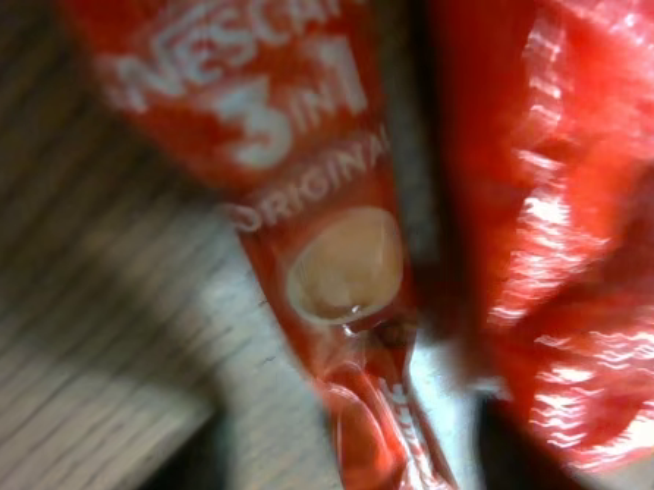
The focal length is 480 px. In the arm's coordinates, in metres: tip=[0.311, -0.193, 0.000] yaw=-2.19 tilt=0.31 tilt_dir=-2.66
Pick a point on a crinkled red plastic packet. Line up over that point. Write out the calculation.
Crinkled red plastic packet: pixel (239, 78)
Going straight down, the gripper lands at: (326, 392)
Error right in the image ≈ -0.013 m
Error up in the image ≈ 0.070 m
Image right, in the arm's axes = (cos(yaw), sin(yaw)) = (cos(-2.19), sin(-2.19)) = (-0.580, -0.814)
Image up, in the arm's axes = (-sin(yaw), cos(yaw)) = (0.814, -0.580)
Move = error right · image right + error up · image up = -0.013 · (-0.580, -0.814) + 0.070 · (0.814, -0.580) = (0.065, -0.030) m
New position = tip + move = (0.311, -0.193) + (0.065, -0.030) = (0.376, -0.223) m
Distance to move = √(0.065² + (-0.030)²) = 0.072 m
Lined up before moving (within 0.02 m)? 0.072 ≥ 0.02, so no
